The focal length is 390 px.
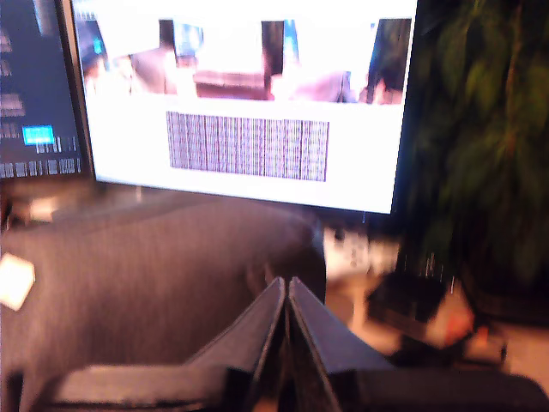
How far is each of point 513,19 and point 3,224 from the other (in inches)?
34.79

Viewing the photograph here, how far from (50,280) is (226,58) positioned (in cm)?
42.5

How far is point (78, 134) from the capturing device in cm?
69.5

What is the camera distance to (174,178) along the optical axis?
26.75 inches

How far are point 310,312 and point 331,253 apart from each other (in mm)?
550

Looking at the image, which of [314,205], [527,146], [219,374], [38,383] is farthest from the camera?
[314,205]

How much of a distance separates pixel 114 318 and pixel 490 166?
0.476 meters

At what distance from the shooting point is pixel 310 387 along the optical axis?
91mm

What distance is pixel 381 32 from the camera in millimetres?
524

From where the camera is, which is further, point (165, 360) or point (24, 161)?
point (24, 161)

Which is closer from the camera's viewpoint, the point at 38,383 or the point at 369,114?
the point at 38,383

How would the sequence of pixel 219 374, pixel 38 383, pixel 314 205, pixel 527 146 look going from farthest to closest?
1. pixel 314 205
2. pixel 527 146
3. pixel 38 383
4. pixel 219 374

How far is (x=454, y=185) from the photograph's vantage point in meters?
0.566

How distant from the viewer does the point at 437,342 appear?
512mm

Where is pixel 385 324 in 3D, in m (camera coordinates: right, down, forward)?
(0.146, 0.161, 0.541)

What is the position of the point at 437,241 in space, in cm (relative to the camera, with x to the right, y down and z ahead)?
(25.0, 5.3, 61.7)

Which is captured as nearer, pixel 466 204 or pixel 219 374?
pixel 219 374

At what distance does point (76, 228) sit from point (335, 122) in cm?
38.4

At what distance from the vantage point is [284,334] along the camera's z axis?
121mm

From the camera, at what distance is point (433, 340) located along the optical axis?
51.5 cm

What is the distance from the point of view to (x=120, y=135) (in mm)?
677

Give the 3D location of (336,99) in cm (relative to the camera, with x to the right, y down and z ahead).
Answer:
(8.2, -15.8, 56.5)

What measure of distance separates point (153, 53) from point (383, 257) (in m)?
0.500
